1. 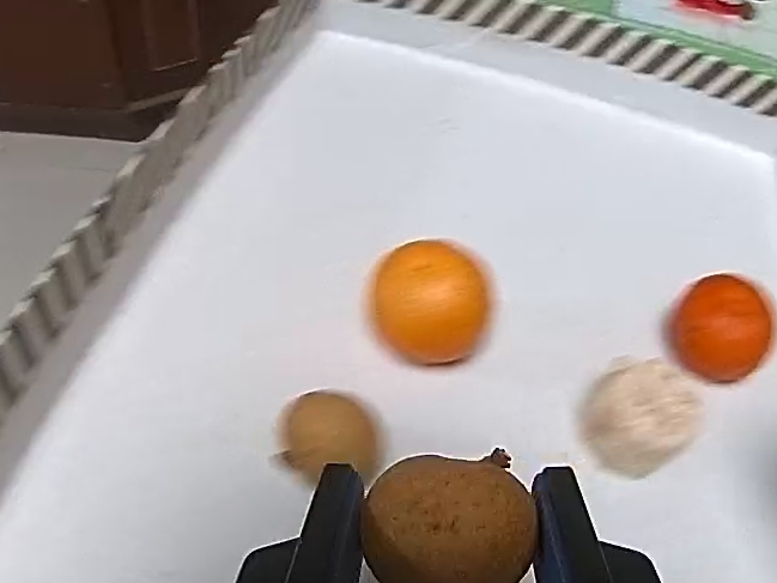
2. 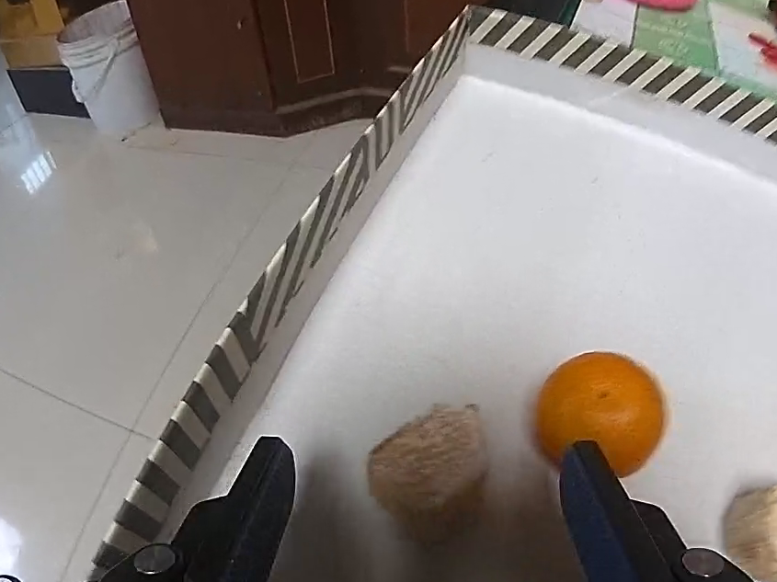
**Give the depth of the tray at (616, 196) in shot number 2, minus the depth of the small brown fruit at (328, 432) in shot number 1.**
0.045 m

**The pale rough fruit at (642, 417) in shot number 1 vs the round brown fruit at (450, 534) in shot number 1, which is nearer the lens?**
The round brown fruit

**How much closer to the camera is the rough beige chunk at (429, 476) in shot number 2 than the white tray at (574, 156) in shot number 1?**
0.157 m

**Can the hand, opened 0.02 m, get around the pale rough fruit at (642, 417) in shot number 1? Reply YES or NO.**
NO

